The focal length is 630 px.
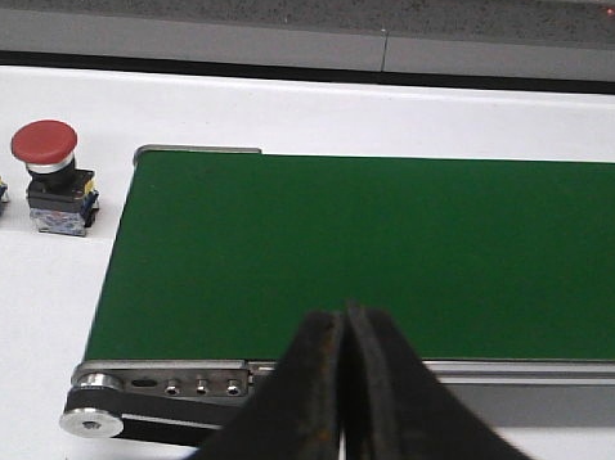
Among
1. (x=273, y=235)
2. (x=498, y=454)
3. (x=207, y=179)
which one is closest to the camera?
(x=498, y=454)

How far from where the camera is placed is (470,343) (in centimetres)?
31.8

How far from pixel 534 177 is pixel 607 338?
0.12m

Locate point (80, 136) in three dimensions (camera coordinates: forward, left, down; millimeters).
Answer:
(515, 181, -75)

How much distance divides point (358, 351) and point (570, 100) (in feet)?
1.79

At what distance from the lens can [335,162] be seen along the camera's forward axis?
0.40 metres

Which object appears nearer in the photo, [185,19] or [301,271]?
[301,271]

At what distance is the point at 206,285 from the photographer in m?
0.34

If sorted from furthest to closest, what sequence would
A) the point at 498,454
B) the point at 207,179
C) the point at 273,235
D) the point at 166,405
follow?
the point at 207,179 > the point at 273,235 > the point at 166,405 > the point at 498,454

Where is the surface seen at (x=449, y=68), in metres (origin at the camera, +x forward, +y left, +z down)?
(0.578, -0.132, -0.150)

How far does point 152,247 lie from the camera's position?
354 millimetres

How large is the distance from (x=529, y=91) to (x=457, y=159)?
0.717ft

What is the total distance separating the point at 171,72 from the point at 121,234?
26.6cm

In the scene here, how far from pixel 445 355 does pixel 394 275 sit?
0.05 metres

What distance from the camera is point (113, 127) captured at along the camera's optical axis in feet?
1.72

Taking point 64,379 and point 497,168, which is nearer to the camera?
point 64,379

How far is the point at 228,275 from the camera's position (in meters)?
0.34

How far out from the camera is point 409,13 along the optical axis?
52.2 centimetres

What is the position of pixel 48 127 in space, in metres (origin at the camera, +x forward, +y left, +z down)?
(0.407, 0.163, -0.065)

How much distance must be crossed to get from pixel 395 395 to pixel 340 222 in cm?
28.9

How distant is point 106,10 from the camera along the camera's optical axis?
0.54 metres

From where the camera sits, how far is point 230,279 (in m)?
0.34
